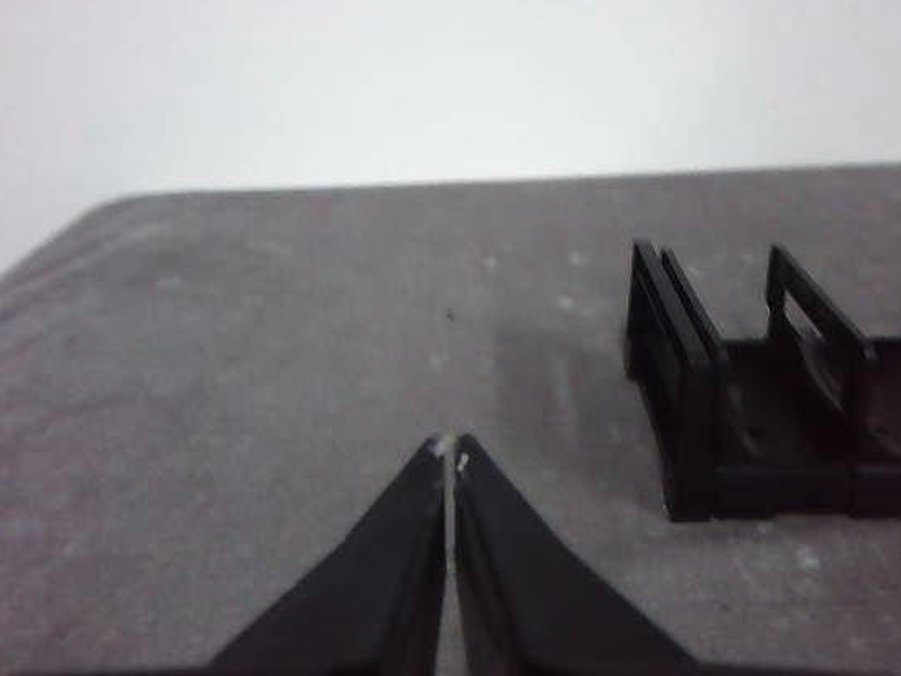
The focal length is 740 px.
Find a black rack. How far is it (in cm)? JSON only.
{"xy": [811, 416], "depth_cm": 34.7}
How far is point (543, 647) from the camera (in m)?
0.07
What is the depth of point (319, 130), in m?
0.72
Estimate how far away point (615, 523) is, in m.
0.31
